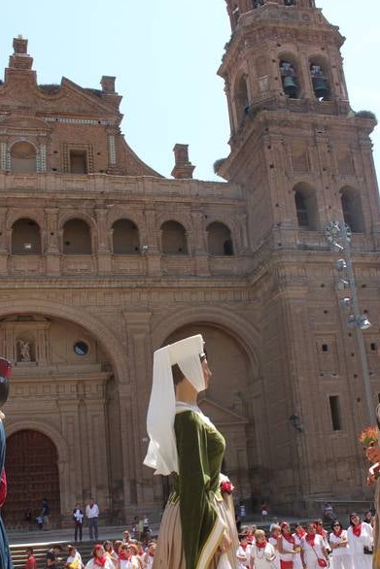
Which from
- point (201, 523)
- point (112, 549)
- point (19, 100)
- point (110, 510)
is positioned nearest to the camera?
point (201, 523)

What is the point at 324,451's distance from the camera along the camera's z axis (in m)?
24.6

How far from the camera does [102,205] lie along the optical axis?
28.2 metres

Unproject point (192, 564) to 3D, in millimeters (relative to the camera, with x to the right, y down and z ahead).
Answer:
(18, 1688, 4325)

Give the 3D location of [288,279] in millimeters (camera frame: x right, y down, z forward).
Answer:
(3522, -187, 26182)

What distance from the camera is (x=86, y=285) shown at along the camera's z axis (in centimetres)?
2662

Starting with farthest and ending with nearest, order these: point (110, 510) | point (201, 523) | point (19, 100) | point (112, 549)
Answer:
point (19, 100) > point (110, 510) > point (112, 549) > point (201, 523)

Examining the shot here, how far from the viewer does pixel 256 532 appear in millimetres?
13913

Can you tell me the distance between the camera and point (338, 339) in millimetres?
26214

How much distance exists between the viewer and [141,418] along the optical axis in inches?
1006

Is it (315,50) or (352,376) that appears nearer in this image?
(352,376)

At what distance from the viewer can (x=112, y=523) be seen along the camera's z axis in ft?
81.5

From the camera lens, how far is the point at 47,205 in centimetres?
2776

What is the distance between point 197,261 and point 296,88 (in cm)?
853

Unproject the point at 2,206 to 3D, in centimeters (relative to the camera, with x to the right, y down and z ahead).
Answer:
(-704, -293, 2733)

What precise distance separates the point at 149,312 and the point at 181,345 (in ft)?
72.1

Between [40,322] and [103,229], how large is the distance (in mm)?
4289

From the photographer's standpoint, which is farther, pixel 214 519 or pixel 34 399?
pixel 34 399

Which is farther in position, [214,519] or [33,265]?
[33,265]

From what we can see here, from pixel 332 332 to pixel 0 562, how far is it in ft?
74.8

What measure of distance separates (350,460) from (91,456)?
910 cm

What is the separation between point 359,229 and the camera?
2889 cm

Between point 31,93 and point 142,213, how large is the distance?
709cm
